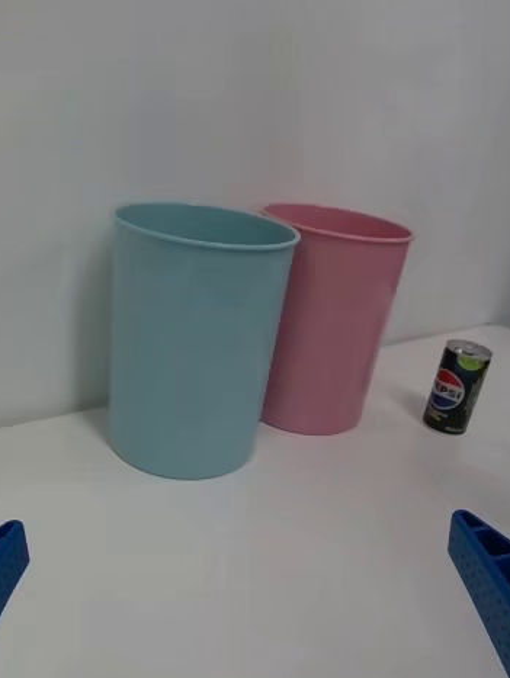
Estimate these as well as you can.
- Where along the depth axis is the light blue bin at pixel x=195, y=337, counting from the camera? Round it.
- 18 inches
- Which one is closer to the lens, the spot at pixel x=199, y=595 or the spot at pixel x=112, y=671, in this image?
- The spot at pixel x=112, y=671
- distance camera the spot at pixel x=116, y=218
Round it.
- 18 inches
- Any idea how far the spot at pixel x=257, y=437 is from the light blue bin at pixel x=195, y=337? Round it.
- 7 inches
